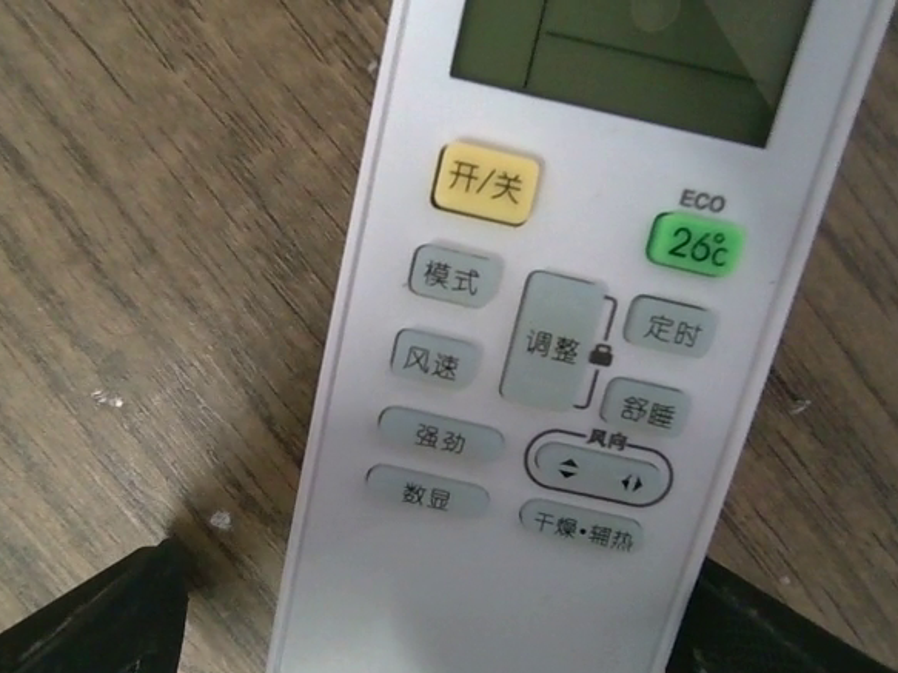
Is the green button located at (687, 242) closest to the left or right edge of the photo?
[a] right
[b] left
[a] right
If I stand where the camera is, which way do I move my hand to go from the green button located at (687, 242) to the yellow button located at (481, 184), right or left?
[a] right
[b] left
[b] left
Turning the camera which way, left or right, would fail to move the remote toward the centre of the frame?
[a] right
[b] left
[b] left
